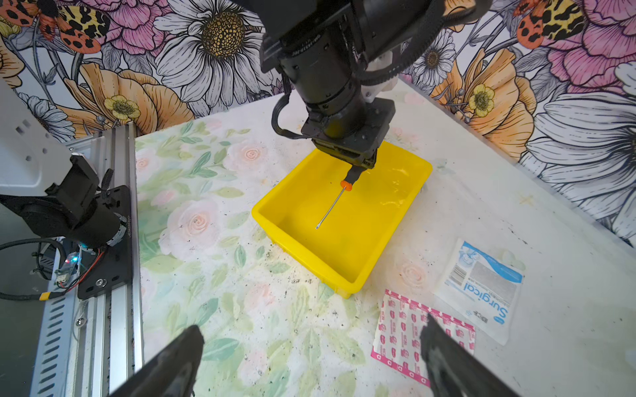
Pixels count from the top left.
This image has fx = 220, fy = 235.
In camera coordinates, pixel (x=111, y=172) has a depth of 42.1 cm.
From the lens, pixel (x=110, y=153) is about 49.8 cm away.
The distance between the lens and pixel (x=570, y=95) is 37.1 cm.
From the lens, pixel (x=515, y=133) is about 46.0 cm away.
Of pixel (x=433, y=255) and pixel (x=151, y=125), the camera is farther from pixel (x=151, y=125).
